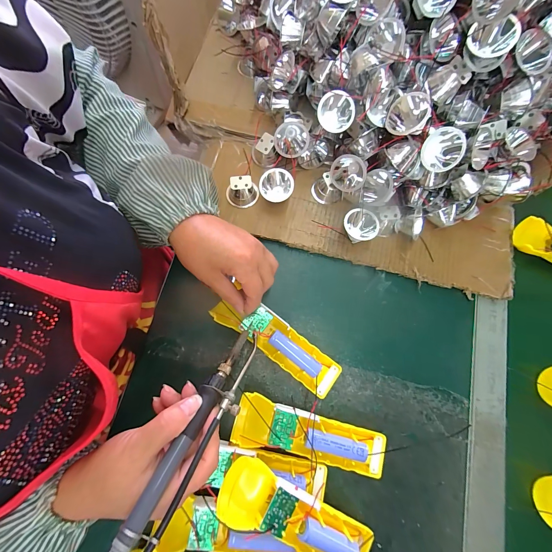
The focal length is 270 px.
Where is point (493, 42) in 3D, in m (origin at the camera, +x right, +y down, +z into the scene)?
(0.223, -0.239, 0.275)

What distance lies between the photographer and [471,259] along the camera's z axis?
35.4 cm

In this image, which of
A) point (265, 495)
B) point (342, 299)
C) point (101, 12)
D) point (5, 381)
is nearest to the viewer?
point (5, 381)

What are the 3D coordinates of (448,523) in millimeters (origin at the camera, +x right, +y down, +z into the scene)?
(186, 267, 288)

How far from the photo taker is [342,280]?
1.151 ft

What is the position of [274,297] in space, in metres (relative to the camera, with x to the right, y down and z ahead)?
(-0.002, 0.028, 0.339)

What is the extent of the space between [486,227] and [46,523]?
54.2 cm

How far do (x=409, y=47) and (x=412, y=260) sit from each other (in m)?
0.253

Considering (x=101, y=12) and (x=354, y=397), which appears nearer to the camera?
(x=354, y=397)

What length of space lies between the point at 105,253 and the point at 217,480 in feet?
0.788

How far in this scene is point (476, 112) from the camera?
297 millimetres

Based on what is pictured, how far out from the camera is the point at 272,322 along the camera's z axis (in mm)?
315

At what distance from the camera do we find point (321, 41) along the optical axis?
31.7 cm

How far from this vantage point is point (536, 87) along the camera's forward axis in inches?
11.85

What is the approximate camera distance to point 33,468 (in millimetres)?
185

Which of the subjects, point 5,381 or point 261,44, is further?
point 261,44

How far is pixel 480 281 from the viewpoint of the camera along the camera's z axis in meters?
0.344

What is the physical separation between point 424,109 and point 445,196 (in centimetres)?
11.3

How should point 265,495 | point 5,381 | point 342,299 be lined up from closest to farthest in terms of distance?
point 5,381 → point 265,495 → point 342,299

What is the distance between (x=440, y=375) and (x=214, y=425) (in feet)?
0.891

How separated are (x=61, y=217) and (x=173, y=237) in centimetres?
8.4

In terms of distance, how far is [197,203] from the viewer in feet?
0.841
